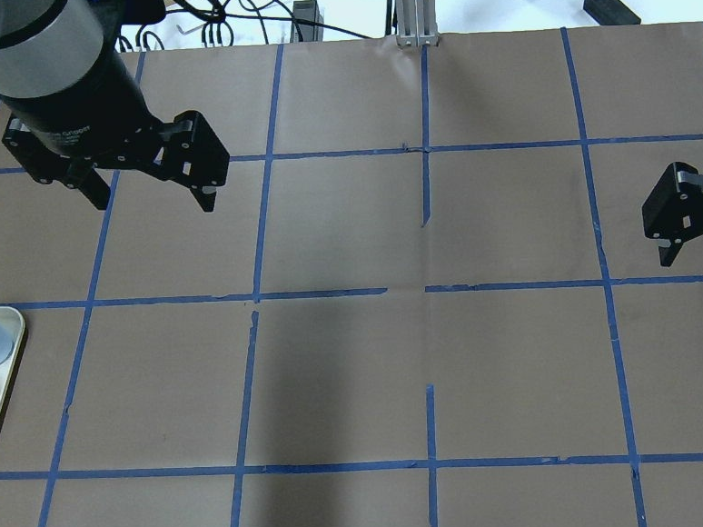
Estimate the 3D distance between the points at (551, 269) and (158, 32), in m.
0.89
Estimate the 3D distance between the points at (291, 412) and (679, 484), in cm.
48.9
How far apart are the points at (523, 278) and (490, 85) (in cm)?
35.3
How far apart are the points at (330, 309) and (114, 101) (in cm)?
50.0
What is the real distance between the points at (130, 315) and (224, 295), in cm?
13.5
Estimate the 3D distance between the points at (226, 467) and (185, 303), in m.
0.24
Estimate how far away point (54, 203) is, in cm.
98.4
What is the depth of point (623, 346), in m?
0.83
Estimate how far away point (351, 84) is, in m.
1.05
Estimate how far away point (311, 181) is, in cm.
97.4
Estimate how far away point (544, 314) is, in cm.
86.2
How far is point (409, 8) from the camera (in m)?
1.00
